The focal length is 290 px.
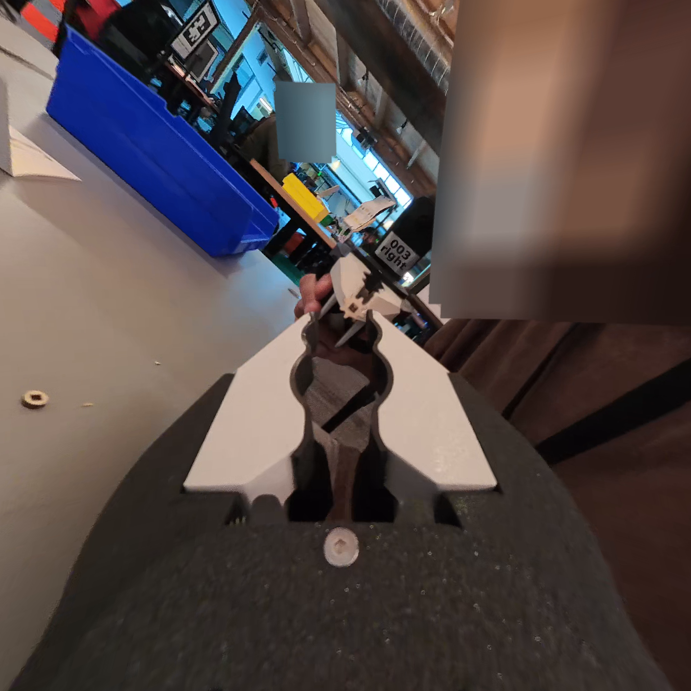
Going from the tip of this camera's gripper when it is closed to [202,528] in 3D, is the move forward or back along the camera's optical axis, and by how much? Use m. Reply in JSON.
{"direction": "back", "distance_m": 0.097}

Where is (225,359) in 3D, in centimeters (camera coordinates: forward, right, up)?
(29.2, -12.1, -1.4)

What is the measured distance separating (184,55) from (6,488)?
2.306m

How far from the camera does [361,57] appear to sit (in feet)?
12.240

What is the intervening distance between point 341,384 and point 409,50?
4.073 m

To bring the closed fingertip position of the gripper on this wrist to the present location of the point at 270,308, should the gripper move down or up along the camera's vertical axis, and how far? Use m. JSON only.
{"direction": "up", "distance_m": 0.046}

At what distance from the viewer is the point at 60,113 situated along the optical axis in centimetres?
37.9

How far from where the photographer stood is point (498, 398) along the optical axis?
258mm

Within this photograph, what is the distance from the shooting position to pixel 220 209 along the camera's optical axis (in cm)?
41.7

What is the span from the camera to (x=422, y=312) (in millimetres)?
741

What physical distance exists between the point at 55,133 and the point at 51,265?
0.946ft

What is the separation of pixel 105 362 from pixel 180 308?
11.7cm

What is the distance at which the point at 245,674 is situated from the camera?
0.123 ft

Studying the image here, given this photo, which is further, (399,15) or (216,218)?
(399,15)

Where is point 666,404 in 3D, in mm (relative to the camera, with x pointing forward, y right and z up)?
(166, 184, -34)

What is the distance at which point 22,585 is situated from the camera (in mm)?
104

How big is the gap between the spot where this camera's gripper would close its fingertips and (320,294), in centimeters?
7.6

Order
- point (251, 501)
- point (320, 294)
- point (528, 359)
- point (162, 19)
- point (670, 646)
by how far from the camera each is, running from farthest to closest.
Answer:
point (162, 19), point (528, 359), point (320, 294), point (670, 646), point (251, 501)

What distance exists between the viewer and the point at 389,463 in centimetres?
7.1

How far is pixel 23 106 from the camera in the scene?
350 millimetres

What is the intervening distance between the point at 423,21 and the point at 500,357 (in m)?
4.244

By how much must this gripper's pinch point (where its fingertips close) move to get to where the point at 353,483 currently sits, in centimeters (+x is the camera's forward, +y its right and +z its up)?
(14.7, 0.9, -15.7)

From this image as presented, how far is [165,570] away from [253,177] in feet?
7.034

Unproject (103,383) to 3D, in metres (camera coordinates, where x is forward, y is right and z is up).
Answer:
(0.179, -0.150, -0.023)

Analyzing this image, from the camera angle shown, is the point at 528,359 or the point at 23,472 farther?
the point at 528,359

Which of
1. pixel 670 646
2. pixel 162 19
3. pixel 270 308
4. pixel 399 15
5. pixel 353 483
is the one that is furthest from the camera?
pixel 399 15

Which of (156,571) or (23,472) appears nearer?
(156,571)
